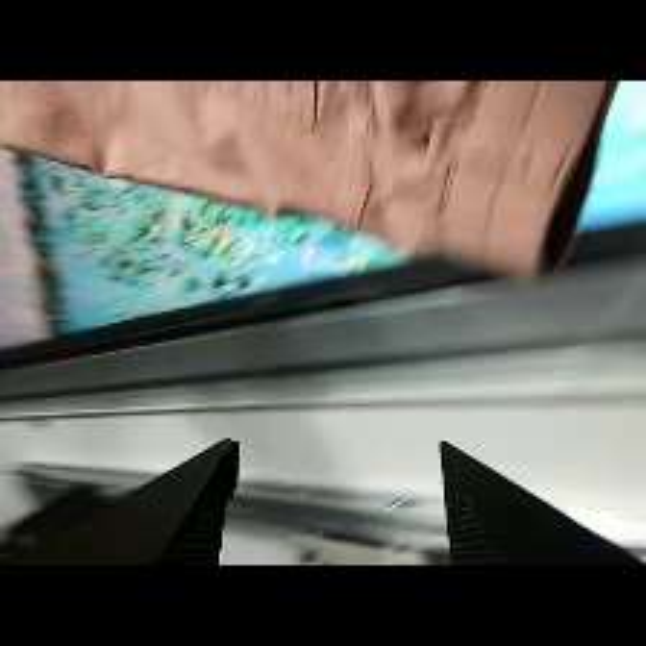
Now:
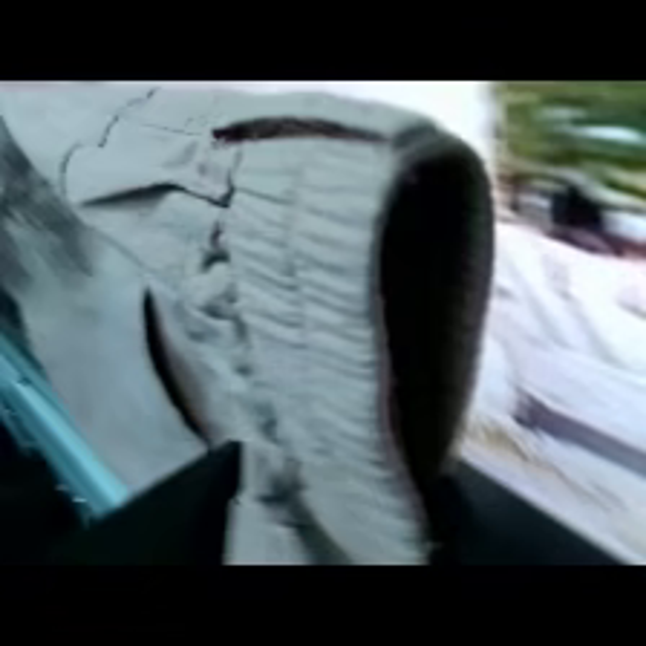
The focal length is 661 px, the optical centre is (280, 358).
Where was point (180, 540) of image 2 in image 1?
on the gripper
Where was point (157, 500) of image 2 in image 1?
on the gripper
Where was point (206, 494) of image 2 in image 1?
on the gripper
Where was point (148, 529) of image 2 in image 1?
on the gripper
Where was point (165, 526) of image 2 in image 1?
on the gripper
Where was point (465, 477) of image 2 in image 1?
on the gripper
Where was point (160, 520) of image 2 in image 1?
on the gripper
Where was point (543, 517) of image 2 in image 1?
on the gripper
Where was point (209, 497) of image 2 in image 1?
on the gripper
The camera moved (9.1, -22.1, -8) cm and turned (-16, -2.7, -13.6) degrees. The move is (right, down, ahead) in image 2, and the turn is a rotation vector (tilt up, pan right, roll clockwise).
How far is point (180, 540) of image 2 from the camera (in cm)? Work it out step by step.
Same point in image 1: it moves with the camera, so can't triangulate
Depth by eye: about 12.2 cm
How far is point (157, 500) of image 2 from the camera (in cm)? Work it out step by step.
Same point in image 1: it moves with the camera, so can't triangulate
Depth by eye: about 12.6 cm
